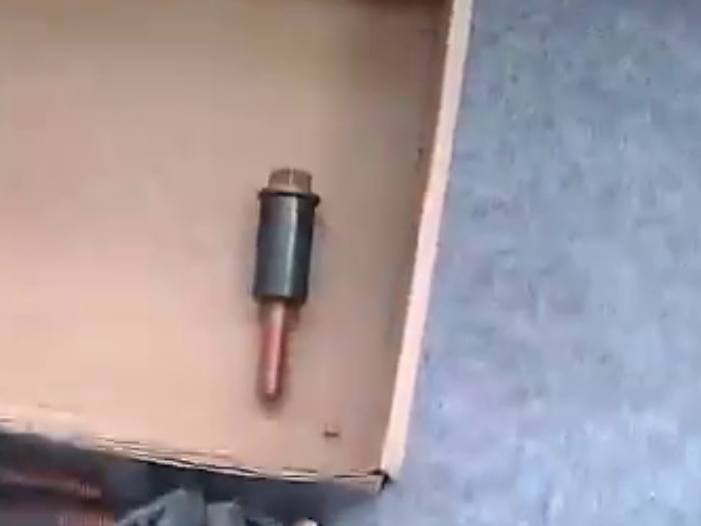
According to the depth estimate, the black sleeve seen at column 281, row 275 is 30.5 centimeters from the camera.
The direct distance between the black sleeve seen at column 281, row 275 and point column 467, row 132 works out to 8.5 centimeters.
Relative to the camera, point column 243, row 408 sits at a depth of 30.9 centimeters.
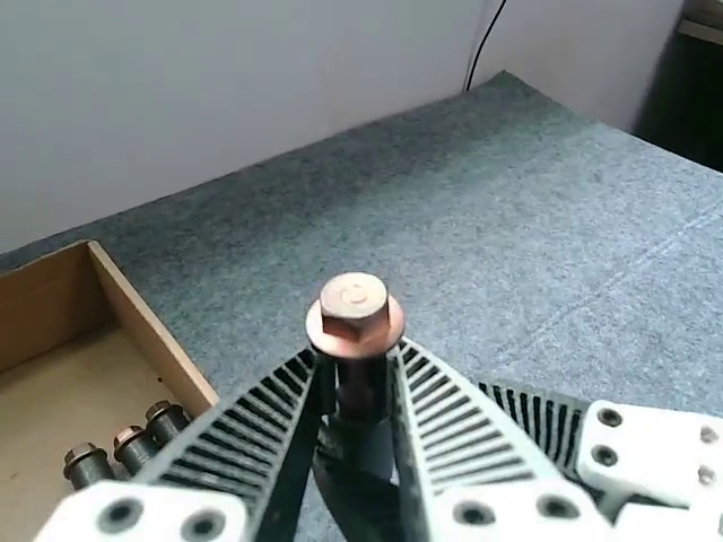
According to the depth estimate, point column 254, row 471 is 8.4 centimeters from the camera.
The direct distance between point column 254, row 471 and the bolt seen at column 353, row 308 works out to 3.6 centimeters.
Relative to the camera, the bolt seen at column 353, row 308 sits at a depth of 10.4 centimeters.
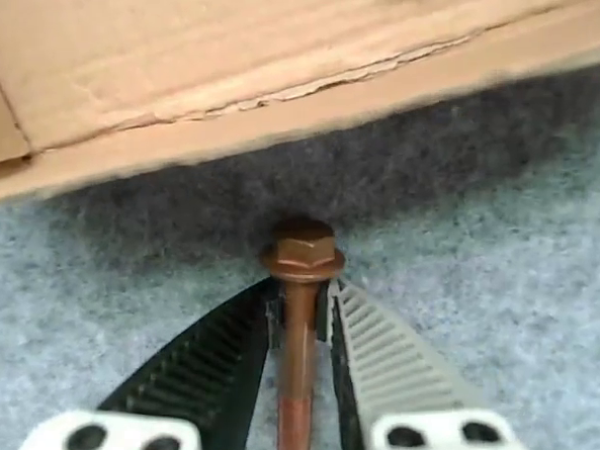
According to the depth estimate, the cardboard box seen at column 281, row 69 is 9.2 centimeters from the camera.
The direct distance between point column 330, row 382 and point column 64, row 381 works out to 6.9 centimeters.
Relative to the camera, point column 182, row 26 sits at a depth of 8.9 centimeters.
